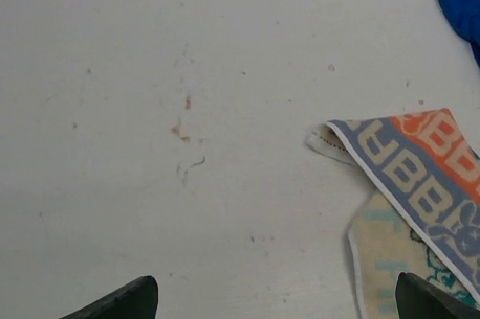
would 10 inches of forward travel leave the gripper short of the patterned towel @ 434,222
no

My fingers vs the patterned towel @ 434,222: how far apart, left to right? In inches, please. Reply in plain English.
I'd say 5.7 inches right.

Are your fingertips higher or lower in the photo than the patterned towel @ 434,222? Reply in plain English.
In the photo, the fingertips appear lower than the patterned towel @ 434,222.

